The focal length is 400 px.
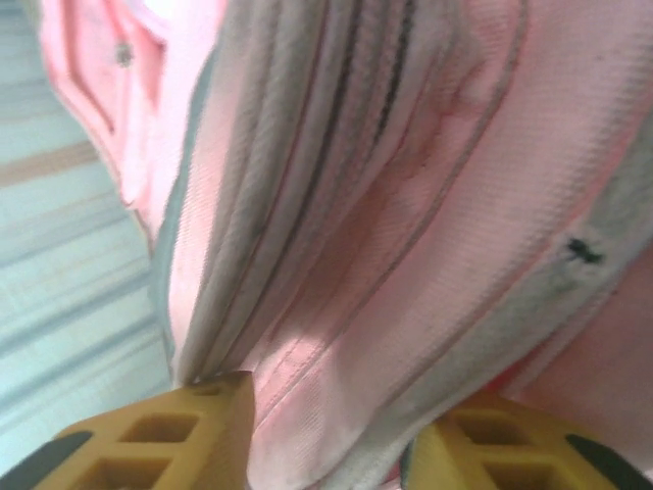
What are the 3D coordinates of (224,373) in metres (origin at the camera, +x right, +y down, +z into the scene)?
(-0.021, 0.028, 0.086)

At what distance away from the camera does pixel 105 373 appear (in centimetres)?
64.0

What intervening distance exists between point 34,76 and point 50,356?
1.377ft

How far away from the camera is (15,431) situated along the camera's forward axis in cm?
56.9

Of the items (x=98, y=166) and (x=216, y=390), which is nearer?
(x=216, y=390)

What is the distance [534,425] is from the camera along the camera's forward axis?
0.216 feet

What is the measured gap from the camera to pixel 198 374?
81 millimetres

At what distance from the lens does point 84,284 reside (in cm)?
62.6

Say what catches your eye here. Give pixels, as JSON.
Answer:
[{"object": "pink fabric", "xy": [408, 204]}]

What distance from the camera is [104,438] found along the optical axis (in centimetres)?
6.3

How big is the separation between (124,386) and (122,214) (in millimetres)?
283

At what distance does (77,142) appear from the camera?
62.5 cm

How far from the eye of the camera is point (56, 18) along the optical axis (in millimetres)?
270

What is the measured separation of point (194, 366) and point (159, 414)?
0.42 inches

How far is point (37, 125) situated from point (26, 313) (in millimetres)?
280

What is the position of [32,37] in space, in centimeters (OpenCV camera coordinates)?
(-43.5, -30.6, 59.4)

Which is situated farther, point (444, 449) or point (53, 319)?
point (53, 319)

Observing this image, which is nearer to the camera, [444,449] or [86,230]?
[444,449]
